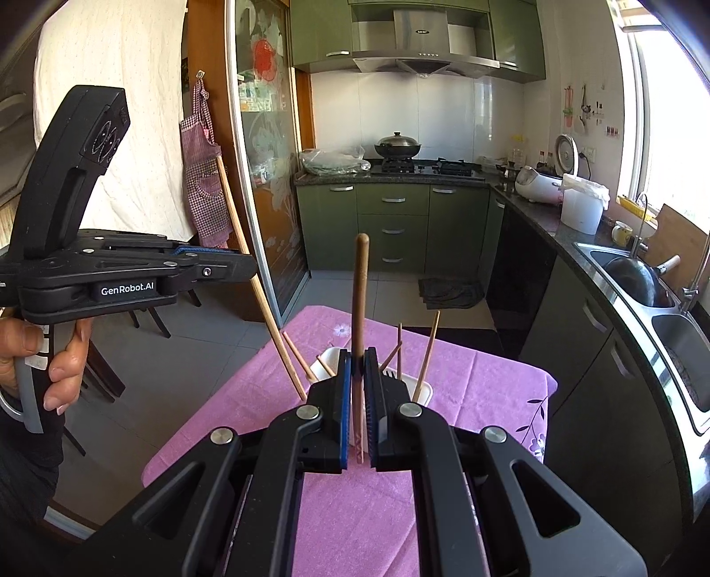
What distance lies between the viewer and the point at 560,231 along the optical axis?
0.849m

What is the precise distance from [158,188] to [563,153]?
2.059m

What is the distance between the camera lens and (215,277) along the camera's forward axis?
5.92 inches

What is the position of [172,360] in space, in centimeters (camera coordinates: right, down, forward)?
(-118.3, 44.5, 147.9)

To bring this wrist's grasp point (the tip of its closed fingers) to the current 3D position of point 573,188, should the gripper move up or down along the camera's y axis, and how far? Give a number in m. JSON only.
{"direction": "up", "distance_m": 0.477}

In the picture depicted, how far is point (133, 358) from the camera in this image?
1480 millimetres

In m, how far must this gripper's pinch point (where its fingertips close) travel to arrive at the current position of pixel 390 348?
0.442

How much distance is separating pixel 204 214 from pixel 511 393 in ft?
4.640

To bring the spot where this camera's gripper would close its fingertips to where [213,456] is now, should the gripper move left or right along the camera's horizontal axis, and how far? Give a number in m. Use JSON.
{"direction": "left", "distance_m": 0.039}

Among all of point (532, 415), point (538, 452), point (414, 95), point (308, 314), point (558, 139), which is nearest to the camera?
point (538, 452)

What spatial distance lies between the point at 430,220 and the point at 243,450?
5.951 ft

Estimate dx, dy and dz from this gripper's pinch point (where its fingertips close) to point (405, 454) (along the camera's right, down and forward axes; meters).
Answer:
(0.014, 0.009, -0.062)

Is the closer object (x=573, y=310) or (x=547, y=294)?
(x=573, y=310)

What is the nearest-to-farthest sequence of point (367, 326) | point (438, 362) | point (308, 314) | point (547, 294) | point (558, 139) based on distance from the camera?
point (438, 362) < point (367, 326) < point (308, 314) < point (547, 294) < point (558, 139)

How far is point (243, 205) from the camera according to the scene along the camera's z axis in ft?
4.030

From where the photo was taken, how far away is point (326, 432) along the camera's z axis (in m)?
0.076

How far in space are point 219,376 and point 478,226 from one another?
6.169ft

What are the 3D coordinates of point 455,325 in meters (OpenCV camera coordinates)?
(0.649, 0.202, 1.629)

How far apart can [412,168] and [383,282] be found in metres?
0.872

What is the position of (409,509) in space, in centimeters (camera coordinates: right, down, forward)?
(8.0, 30.5, 29.0)

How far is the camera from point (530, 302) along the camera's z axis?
1.029 metres

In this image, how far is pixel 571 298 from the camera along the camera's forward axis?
2.273ft

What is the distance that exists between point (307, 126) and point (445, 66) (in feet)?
3.764

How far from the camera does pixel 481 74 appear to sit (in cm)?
135.2

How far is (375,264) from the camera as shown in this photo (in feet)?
6.559

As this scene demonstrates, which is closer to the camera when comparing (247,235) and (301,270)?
(247,235)

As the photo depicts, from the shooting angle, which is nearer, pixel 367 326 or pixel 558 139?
pixel 367 326
